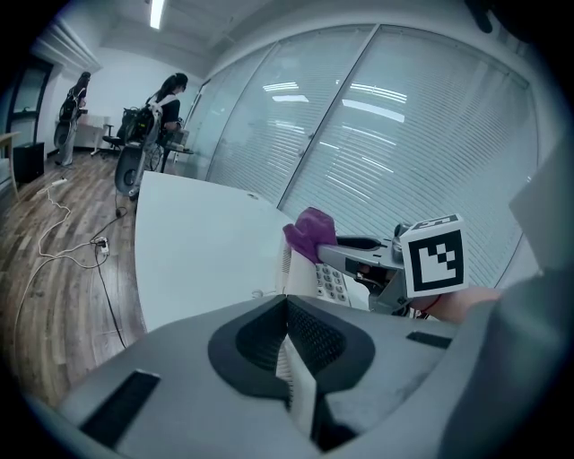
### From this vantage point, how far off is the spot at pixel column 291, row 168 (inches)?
27.2

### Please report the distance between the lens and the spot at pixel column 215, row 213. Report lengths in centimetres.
37.6

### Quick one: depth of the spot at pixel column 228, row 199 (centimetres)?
52.2

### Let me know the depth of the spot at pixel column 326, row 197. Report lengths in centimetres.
62.1

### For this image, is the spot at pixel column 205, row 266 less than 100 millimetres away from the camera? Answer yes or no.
no

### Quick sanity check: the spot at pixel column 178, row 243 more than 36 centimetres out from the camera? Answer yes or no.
no

